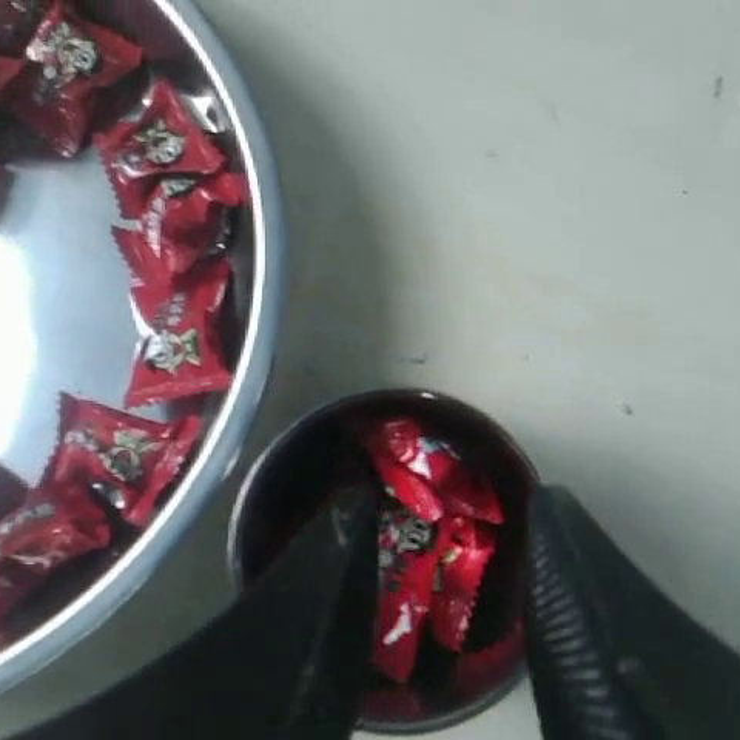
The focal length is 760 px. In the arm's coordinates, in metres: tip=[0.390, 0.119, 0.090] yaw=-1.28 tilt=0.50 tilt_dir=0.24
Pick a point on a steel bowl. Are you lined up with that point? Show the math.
Steel bowl: at (56, 281)
Where the gripper would land: (446, 509)
Gap right in the image ≈ -0.115 m
Gap up in the image ≈ 0.061 m
Image right, in the arm's axes = (cos(yaw), sin(yaw)) = (cos(-1.28), sin(-1.28)) = (0.287, -0.958)
Image up, in the arm's axes = (-sin(yaw), cos(yaw)) = (0.958, 0.287)
Move = gap right × image right + gap up × image up = -0.115 × (0.287, -0.958) + 0.061 × (0.958, 0.287) = (0.025, 0.128) m
Target = tip + move = (0.390, 0.119) + (0.025, 0.128) = (0.415, 0.247) m
Distance to move = √(0.025² + 0.128²) = 0.130 m
Lined up (within 0.02 m)? 0.130 ≥ 0.02, so no
